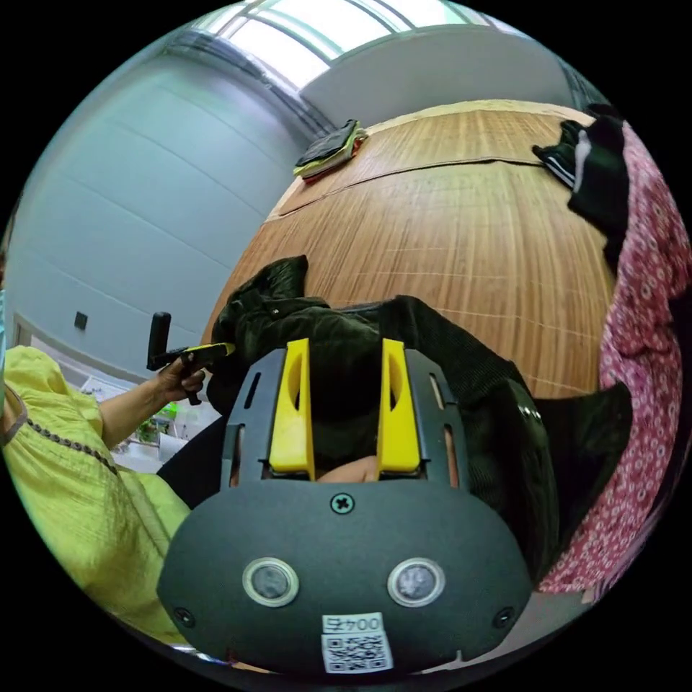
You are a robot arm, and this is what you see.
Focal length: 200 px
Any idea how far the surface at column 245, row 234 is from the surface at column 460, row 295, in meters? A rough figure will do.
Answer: Somewhere around 1.45 m.
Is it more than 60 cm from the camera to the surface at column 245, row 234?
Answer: Yes.
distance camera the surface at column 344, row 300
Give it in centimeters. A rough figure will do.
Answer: Close to 33 cm.
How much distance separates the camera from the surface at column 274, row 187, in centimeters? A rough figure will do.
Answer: It's roughly 117 cm from the lens.
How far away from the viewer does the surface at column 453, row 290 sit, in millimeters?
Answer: It's roughly 234 mm from the lens.
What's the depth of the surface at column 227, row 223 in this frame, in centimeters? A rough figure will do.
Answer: 103 cm or so.
